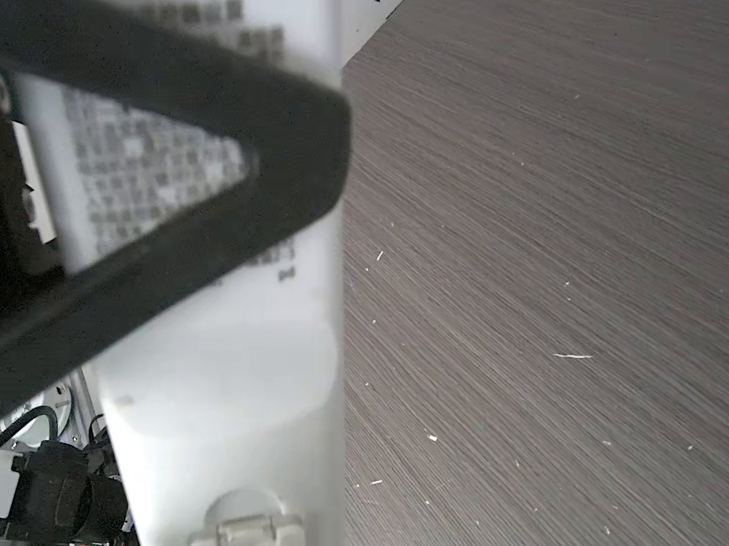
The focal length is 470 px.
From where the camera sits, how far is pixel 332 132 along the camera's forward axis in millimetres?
70

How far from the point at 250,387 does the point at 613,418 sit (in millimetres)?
346

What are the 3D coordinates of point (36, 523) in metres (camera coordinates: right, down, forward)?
(-0.276, 0.198, 0.332)

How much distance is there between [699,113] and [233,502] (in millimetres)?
481

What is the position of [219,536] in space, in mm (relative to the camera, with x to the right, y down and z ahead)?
(-30, 51, 89)

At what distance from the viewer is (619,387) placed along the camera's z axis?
0.372 meters

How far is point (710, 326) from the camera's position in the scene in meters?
0.373

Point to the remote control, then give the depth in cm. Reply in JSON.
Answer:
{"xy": [234, 352], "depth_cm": 8.0}

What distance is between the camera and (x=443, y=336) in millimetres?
431

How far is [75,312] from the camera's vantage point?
58mm

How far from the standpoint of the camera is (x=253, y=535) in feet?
0.295

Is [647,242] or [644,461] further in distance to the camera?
[647,242]

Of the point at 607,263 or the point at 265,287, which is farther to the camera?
the point at 607,263

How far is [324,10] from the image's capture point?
0.229 feet

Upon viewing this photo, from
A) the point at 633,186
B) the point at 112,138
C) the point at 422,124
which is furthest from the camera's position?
the point at 422,124

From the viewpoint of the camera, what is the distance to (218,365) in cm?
7.9

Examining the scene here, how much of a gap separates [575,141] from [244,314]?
457 millimetres

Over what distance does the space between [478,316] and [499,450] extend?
0.347 feet
